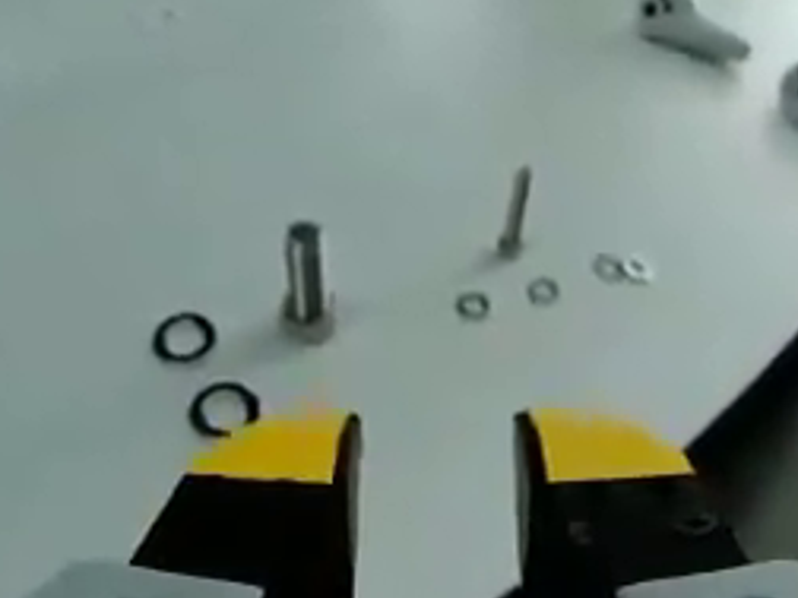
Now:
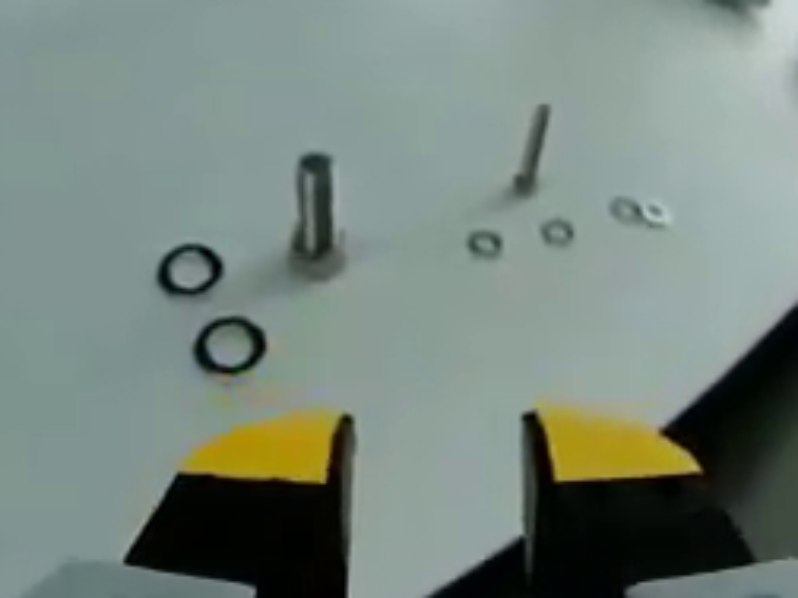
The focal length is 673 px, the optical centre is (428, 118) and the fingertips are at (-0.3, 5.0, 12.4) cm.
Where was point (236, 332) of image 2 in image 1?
[230, 397]
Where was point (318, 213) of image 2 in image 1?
[307, 280]
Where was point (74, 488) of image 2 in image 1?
[64, 540]
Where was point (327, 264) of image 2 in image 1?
[319, 329]
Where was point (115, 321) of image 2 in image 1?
[107, 385]
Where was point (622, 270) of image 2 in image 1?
[606, 326]
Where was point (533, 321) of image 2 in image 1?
[521, 378]
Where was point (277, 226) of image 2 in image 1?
[267, 294]
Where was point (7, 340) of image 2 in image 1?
[3, 403]
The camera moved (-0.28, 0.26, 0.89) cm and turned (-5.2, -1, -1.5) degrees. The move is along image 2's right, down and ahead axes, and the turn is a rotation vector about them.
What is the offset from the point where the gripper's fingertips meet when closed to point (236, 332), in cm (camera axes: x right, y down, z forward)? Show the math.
In image 1: (230, 397)
Lens distortion: too large to triangulate
Estimated depth ≈ 30.5 cm
Right of the camera ≈ -9.3 cm
Down from the camera ≈ 10.4 cm
Offset = (right, down, depth) − fingertips = (-9.3, 10.4, 30.5) − (-0.3, 5.0, 12.4) = (-9.0, 5.4, 18.1) cm
Between the fingers? no
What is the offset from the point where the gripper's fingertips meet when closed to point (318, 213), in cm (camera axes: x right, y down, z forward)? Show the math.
In image 1: (307, 280)
Lens distortion: small
Without the rotation = (307, 280) rotated by (5.2, 1, 1.5) degrees = (318, 213)
Shift in x = 318 − 318 = 0 px, too small to triangulate
Estimated depth ≈ 31.6 cm
Right of the camera = (x − centre x) × depth / focal length = (318 − 428) × 31.6 / 673 = -5.2 cm
Down from the camera = (y − centre y) × depth / focal length = (213 − 118) × 31.6 / 673 = 4.5 cm
Offset = (right, down, depth) − fingertips = (-5.2, 4.5, 31.6) − (-0.3, 5.0, 12.4) = (-4.9, -0.5, 19.2) cm
Between the fingers? no
